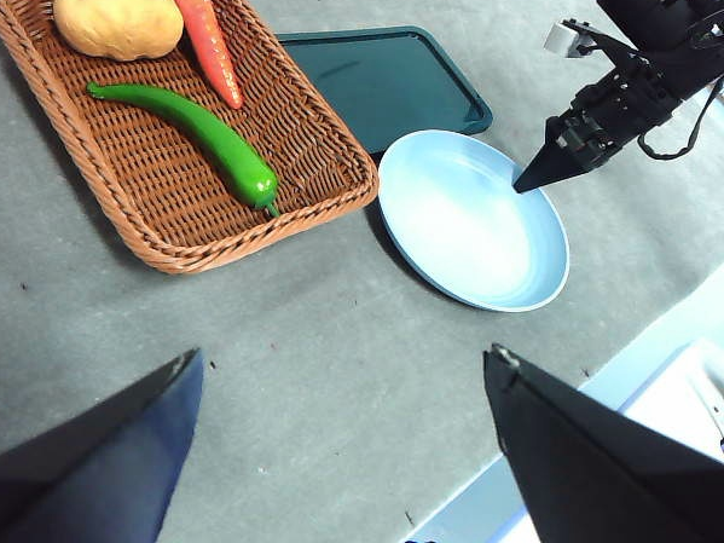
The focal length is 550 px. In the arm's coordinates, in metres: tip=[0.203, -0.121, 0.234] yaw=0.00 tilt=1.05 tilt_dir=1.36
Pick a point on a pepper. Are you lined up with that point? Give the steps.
Pepper: at (198, 134)
Spot straight below the gripper: (207, 540)
Offset right in the image ~ -0.051 m
Offset up in the image ~ 0.260 m
Image right, in the arm's axes = (cos(yaw), sin(yaw)) = (cos(0.00), sin(0.00)) = (1.000, 0.000)
Image up, in the arm's axes = (-sin(yaw), cos(yaw)) = (0.000, 1.000)
Move = offset right * image right + offset up * image up = -0.051 * (1.000, 0.000) + 0.260 * (0.000, 1.000) = (-0.051, 0.260) m
New position = tip + move = (0.203, -0.121) + (-0.051, 0.260) = (0.152, 0.139) m
Length of the move = sqrt((-0.051)**2 + 0.260**2) = 0.265 m
Lined up (within 0.02 m)? 0.265 >= 0.02, so no
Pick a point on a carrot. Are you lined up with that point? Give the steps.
Carrot: at (202, 24)
Spot straight below the gripper: (207, 540)
Offset right in the image ~ -0.066 m
Offset up in the image ~ 0.362 m
Image right, in the arm's axes = (cos(yaw), sin(yaw)) = (cos(0.00), sin(0.00)) = (1.000, 0.000)
Image up, in the arm's axes = (-sin(yaw), cos(yaw)) = (0.000, 1.000)
Move = offset right * image right + offset up * image up = -0.066 * (1.000, 0.000) + 0.362 * (0.000, 1.000) = (-0.066, 0.362) m
New position = tip + move = (0.203, -0.121) + (-0.066, 0.362) = (0.137, 0.241) m
Length of the move = sqrt((-0.066)**2 + 0.362**2) = 0.368 m
Lined up (within 0.02 m)? 0.368 >= 0.02, so no
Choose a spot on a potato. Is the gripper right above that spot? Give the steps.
Potato: at (117, 15)
Spot straight below the gripper: (207, 540)
Offset right in the image ~ -0.124 m
Offset up in the image ~ 0.327 m
Image right, in the arm's axes = (cos(yaw), sin(yaw)) = (cos(0.00), sin(0.00)) = (1.000, 0.000)
Image up, in the arm's axes = (-sin(yaw), cos(yaw)) = (0.000, 1.000)
Move = offset right * image right + offset up * image up = -0.124 * (1.000, 0.000) + 0.327 * (0.000, 1.000) = (-0.124, 0.327) m
New position = tip + move = (0.203, -0.121) + (-0.124, 0.327) = (0.079, 0.206) m
Length of the move = sqrt((-0.124)**2 + 0.327**2) = 0.350 m
Lined up (within 0.02 m)? 0.350 >= 0.02, so no
